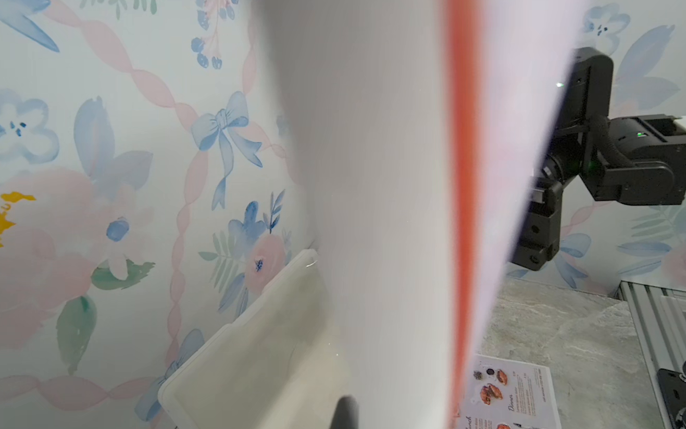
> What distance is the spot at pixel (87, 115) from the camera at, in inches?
Roughly 16.9 in from the viewpoint.
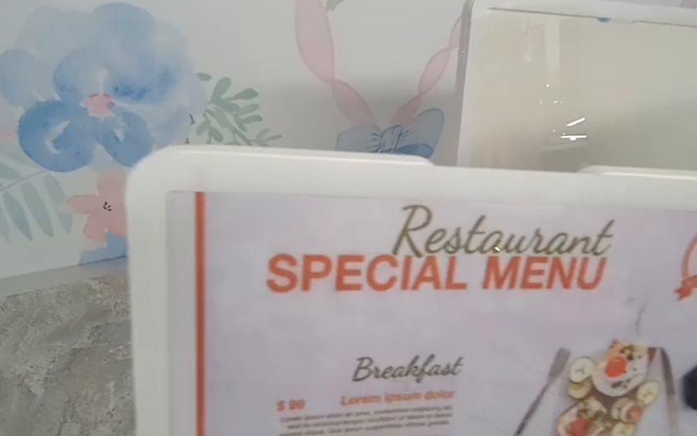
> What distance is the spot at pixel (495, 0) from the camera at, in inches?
Roughly 13.7 in from the viewpoint.
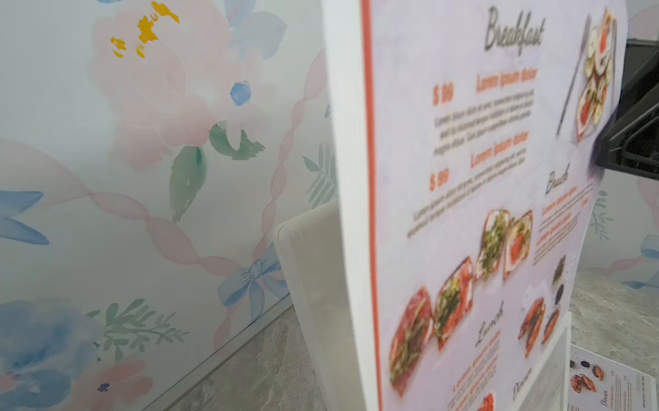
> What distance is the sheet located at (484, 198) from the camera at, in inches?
Roughly 4.4 in from the viewpoint.
